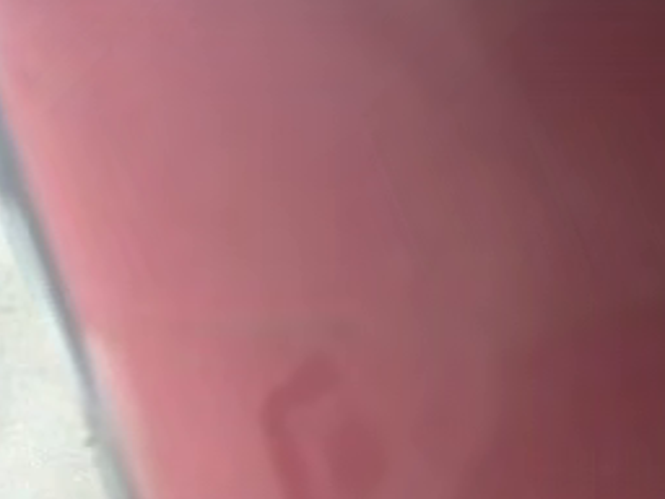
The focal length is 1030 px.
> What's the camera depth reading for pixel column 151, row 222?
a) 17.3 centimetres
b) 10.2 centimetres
b) 10.2 centimetres
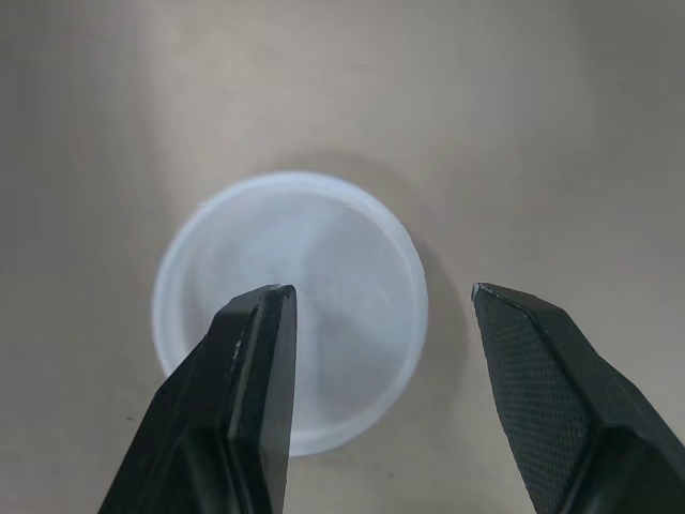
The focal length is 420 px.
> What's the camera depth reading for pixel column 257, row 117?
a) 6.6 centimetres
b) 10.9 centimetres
b) 10.9 centimetres
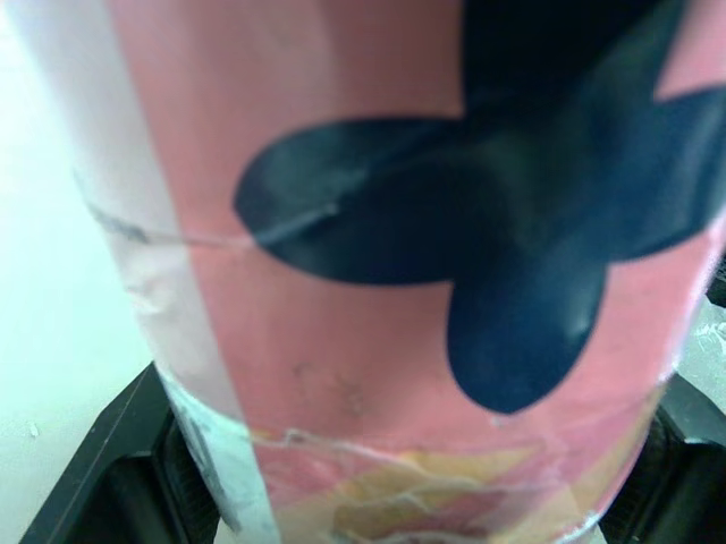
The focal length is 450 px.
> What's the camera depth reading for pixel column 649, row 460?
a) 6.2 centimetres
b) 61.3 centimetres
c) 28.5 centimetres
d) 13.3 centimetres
a) 6.2 centimetres
